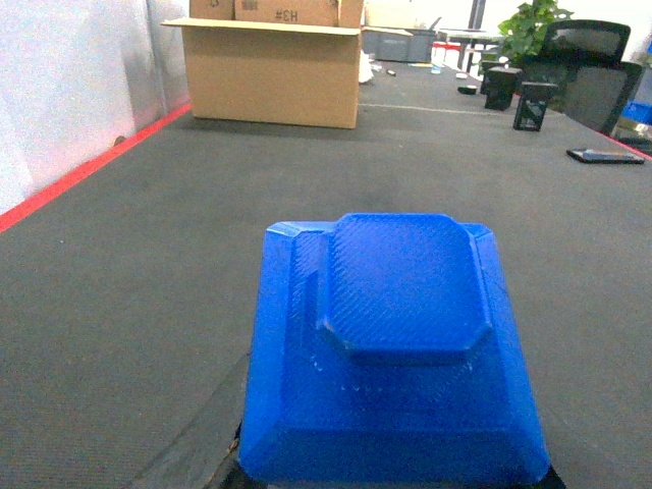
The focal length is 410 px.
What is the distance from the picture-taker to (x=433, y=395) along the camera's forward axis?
6.2 cm

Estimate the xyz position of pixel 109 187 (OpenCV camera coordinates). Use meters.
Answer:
(-0.396, -0.118, 0.721)

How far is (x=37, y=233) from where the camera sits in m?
0.57

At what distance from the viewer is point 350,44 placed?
1023mm

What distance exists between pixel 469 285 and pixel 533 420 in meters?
0.02

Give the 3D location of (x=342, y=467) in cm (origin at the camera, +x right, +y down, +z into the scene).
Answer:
(0.1, 3.3, 6.4)

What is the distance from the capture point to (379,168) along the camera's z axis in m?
0.88

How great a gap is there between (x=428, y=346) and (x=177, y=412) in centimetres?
33.4

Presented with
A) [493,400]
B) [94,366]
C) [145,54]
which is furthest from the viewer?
[145,54]

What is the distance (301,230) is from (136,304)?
1.432 feet

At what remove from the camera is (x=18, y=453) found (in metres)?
0.30

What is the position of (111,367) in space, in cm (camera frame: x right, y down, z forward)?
(-20.3, 10.3, 37.3)

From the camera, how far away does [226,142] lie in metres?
0.98

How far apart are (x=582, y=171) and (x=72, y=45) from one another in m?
1.10

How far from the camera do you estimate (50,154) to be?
2.397 ft

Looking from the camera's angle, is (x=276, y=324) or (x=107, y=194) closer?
(x=276, y=324)

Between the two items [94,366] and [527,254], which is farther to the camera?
[527,254]

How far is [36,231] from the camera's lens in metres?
0.57

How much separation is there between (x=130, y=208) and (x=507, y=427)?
2.277 feet

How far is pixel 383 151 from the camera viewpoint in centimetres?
98.8

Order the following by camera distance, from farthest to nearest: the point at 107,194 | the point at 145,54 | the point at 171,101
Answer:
the point at 171,101 → the point at 145,54 → the point at 107,194

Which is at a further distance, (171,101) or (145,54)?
(171,101)

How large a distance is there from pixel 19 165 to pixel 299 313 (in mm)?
793
